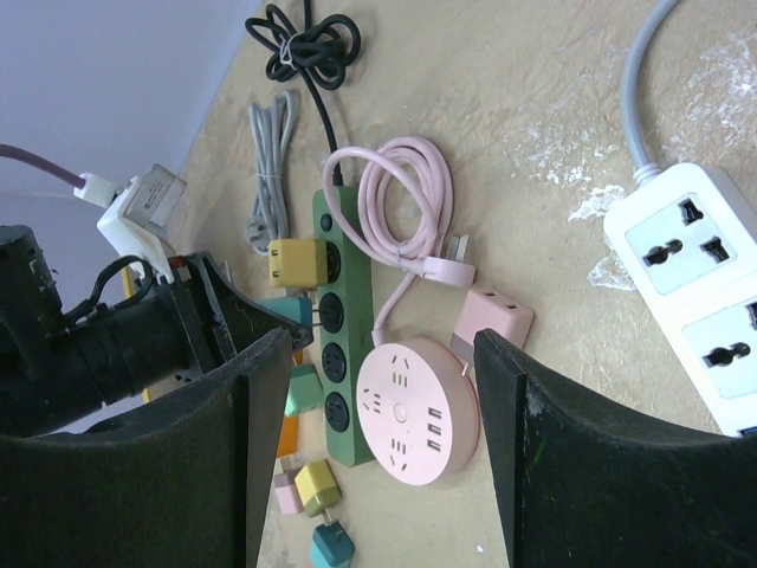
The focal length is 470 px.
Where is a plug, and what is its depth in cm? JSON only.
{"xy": [298, 265], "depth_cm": 38.9}
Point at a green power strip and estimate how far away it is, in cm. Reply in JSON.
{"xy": [345, 348], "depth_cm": 40.2}
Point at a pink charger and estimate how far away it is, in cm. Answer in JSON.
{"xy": [416, 397], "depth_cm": 33.8}
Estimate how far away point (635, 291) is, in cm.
24.4
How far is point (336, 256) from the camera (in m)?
0.40
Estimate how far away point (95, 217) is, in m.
0.87
